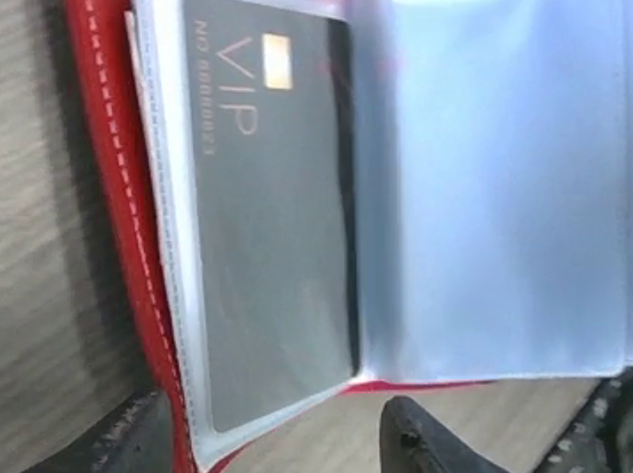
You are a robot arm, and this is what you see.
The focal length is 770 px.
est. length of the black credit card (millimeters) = 86
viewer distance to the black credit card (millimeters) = 159
